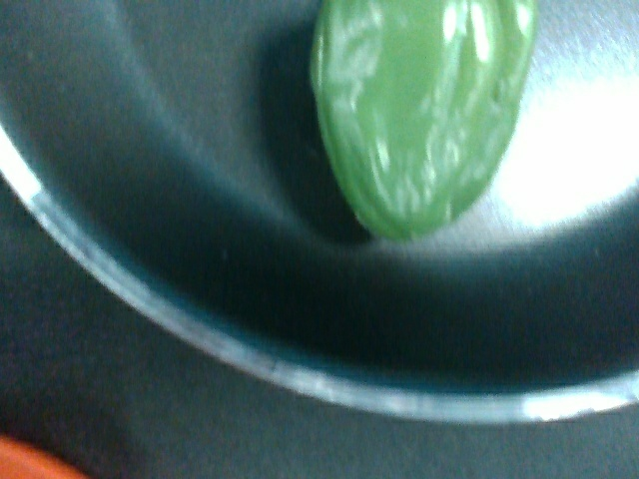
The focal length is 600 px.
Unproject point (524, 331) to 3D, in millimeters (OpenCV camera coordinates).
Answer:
(47, 21, 140)

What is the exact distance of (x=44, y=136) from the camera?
133mm

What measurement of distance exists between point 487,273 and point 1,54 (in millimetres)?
124

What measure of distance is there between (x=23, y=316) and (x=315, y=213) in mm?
81

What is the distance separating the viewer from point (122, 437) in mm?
161

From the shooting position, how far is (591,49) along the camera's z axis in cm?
15.9

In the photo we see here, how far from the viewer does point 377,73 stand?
4.77 inches

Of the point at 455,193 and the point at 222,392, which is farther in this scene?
the point at 222,392

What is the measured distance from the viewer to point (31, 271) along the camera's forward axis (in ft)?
0.53

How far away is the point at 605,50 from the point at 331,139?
83mm

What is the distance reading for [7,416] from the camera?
16.1cm

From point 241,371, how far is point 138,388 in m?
0.03

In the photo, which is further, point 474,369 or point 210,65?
point 210,65

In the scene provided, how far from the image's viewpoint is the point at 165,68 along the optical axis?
0.16 m

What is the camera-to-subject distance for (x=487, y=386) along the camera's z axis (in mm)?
124

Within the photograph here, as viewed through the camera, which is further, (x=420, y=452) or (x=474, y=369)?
(x=420, y=452)

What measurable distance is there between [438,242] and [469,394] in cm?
4.6

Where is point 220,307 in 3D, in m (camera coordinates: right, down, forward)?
(-0.021, 0.014, 0.130)

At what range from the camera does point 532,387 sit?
12.3 cm

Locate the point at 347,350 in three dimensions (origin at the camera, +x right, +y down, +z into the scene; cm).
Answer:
(0.6, 2.4, 13.1)

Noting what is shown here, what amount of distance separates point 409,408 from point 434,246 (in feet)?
0.16
